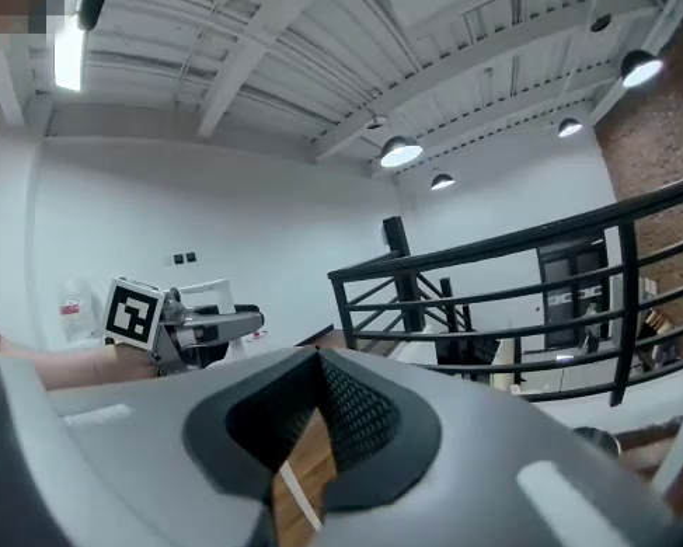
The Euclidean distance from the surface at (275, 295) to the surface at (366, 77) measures 2.87 m.
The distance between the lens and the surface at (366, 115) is 2.44 m.
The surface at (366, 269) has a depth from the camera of 1.17 m.
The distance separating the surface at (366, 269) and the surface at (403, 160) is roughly 1.92 m.
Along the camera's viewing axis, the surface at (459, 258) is 0.86 m out.
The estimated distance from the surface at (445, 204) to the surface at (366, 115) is 3.78 m.
